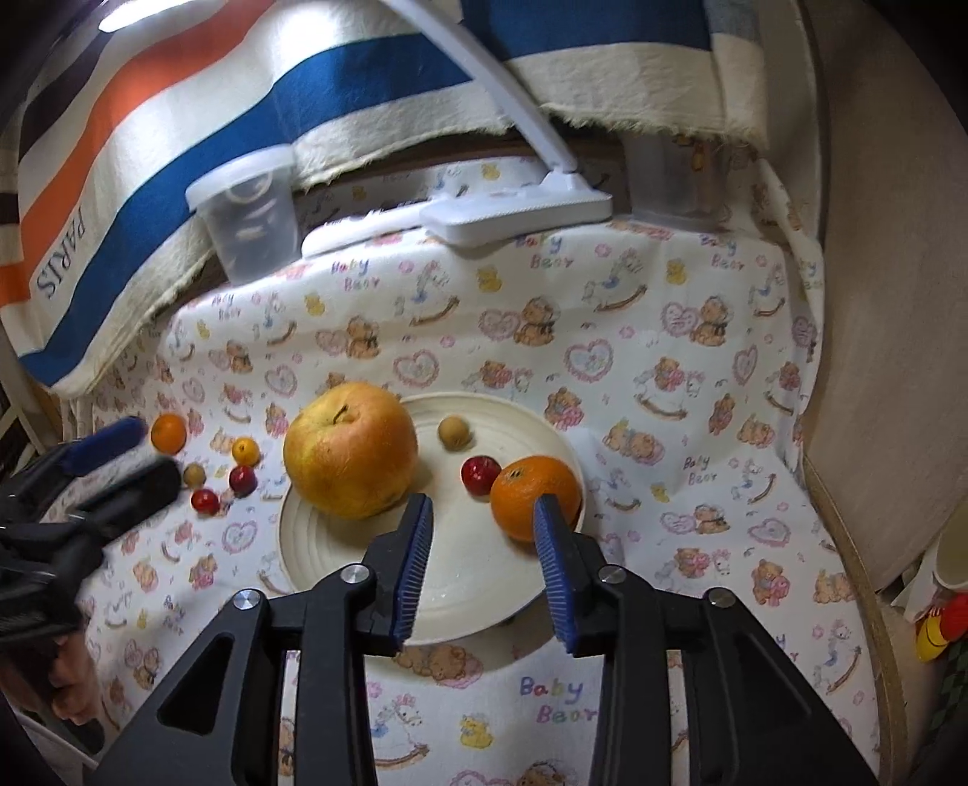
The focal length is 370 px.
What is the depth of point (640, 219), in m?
0.23
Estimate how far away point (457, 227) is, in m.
0.20
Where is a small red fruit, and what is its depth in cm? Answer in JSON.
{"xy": [206, 503], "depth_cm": 23.5}
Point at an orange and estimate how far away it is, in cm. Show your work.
Pixel: (522, 481)
Edges: (492, 513), (577, 480)
Size in pixels = √((577 − 492)² + (513 − 480)²) = 91 px
Physical size ≈ 4.8 cm
Depth = focal length × physical size ÷ size in pixels = 370 × 4.8 ÷ 91 = 19.5 cm
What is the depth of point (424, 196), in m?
0.30
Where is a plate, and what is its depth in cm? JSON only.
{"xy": [482, 577], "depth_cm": 18.8}
